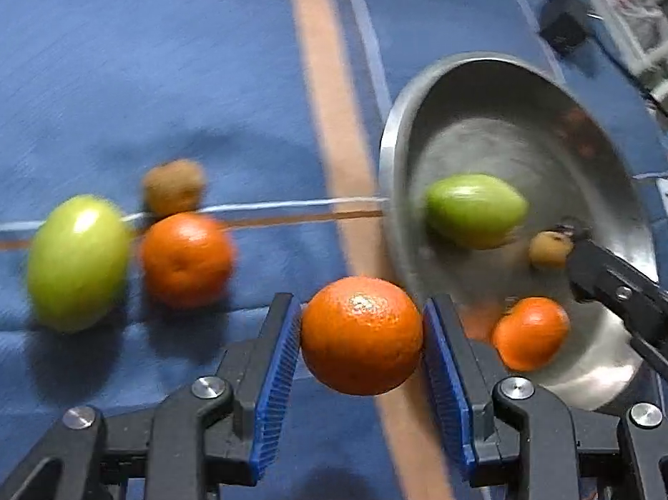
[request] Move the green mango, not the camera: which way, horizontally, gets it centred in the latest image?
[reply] left
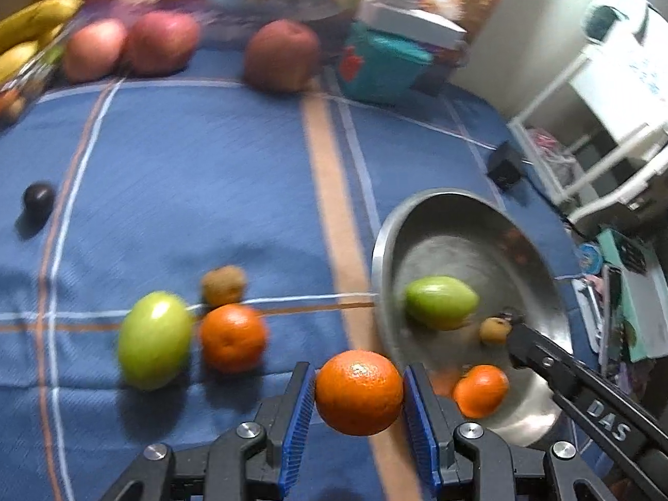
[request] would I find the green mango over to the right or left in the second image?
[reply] right
